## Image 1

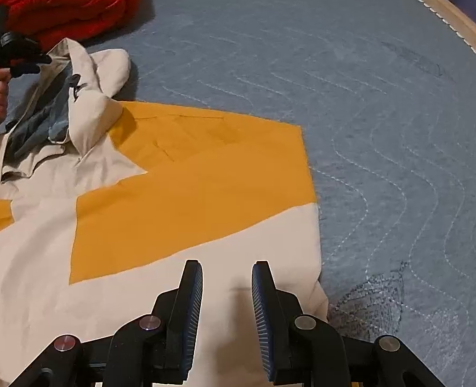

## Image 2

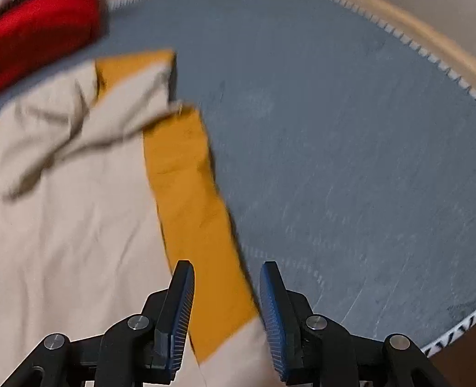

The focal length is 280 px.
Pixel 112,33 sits seventy-eight centimetres from the camera.
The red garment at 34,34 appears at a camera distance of sixty-two centimetres.
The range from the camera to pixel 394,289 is twenty-three centimetres.
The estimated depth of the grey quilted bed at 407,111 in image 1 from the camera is thirty-three centimetres.
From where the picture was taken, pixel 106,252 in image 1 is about twenty-three centimetres away.
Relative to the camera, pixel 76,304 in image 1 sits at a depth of twenty-one centimetres.
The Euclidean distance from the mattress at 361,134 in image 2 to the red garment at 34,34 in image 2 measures ninety-five centimetres.
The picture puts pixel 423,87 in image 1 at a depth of thirty-five centimetres.
